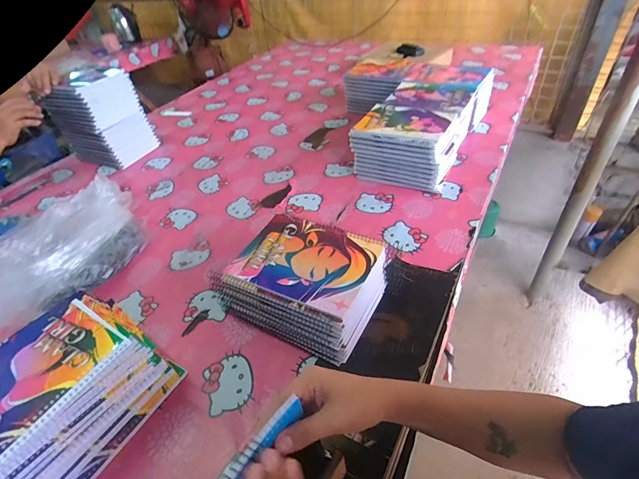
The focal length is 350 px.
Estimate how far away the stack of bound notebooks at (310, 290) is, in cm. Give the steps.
Endpoints: (232, 260), (366, 327)
True size ≈ 23.3 cm
Size in the image = √((366 − 232)² + (327 − 260)²) = 150 px
Distance from the camera = focal length × true size / size in the image = 350 × 23.3 / 150 = 54.4 cm
